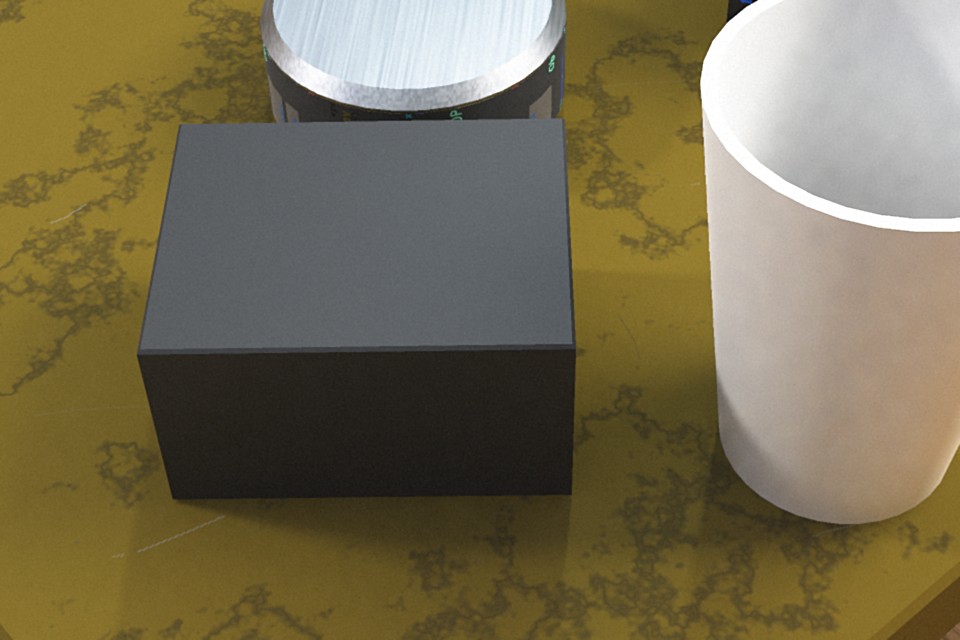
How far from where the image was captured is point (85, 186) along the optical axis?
0.480 m

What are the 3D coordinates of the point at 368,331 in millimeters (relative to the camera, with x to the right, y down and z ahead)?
(-24, 2, 369)

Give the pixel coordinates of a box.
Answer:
[364, 311]

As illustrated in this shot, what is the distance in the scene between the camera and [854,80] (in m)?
0.379

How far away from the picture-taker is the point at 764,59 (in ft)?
1.200

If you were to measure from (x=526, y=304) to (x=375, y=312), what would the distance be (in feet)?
0.107

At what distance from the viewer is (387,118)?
0.454m

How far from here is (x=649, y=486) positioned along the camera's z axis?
405 millimetres

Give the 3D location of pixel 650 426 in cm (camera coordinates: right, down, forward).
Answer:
(4.1, 2.6, 41.7)

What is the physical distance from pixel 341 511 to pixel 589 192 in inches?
4.89

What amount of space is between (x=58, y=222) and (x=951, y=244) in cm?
25.4

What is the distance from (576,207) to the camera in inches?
18.52

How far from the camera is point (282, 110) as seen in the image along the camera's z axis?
47.8 cm

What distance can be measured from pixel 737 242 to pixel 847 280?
0.026m

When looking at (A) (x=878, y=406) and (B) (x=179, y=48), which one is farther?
(B) (x=179, y=48)

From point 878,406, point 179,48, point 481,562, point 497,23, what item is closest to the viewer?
point 878,406

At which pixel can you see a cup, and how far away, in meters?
(828, 276), 0.329 meters

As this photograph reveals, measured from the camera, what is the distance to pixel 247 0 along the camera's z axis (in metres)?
0.537
